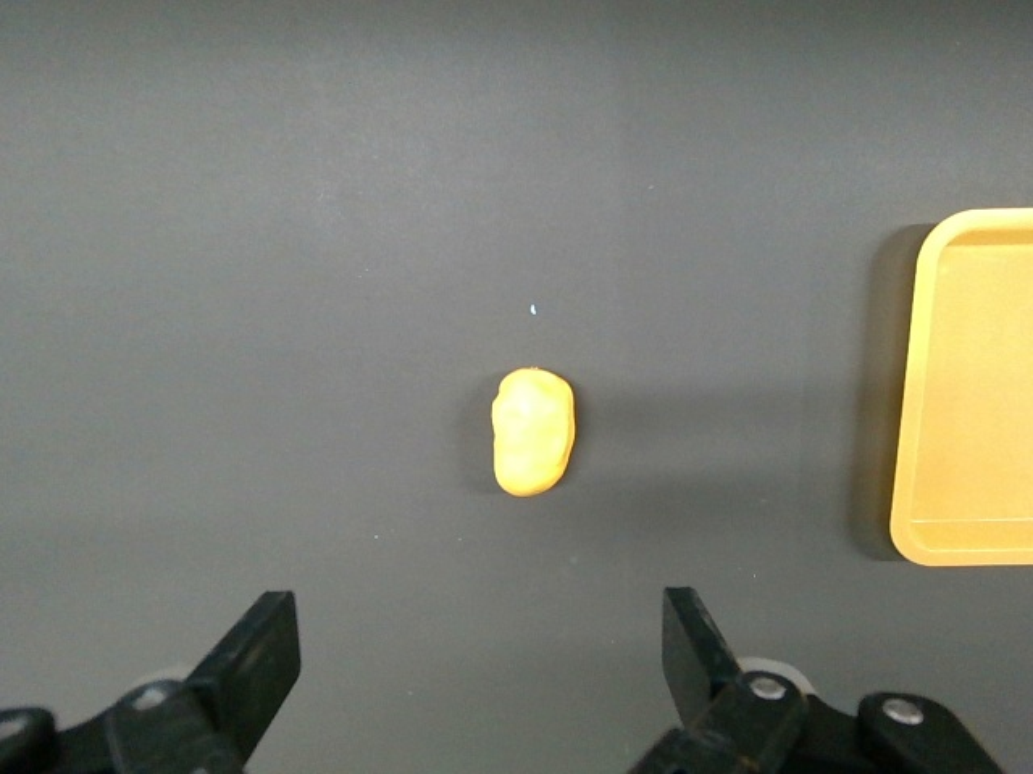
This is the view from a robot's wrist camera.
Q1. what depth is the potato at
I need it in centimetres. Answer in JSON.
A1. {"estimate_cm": 42.2}

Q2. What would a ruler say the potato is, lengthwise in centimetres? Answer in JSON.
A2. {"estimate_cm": 8.9}

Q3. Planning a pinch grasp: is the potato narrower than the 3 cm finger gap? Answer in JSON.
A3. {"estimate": false}

